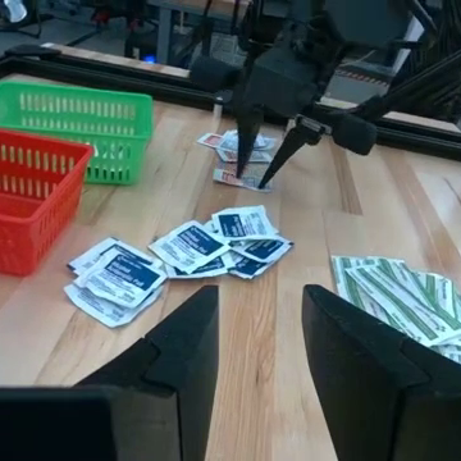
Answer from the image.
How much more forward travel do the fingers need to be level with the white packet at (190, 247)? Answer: Still 21.2 cm.
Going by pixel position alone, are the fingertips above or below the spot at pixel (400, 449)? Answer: The fingertips appear above the spot at pixel (400, 449) in the photo.
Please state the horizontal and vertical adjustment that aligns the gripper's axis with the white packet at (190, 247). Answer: Shift 3.9 cm to the left and 6.8 cm down.
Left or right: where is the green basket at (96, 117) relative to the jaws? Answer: Looks like left.
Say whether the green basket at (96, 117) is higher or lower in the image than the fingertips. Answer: In the image, the green basket at (96, 117) appears higher than the fingertips.
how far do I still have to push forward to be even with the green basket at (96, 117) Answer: About 37.1 cm along the axis.
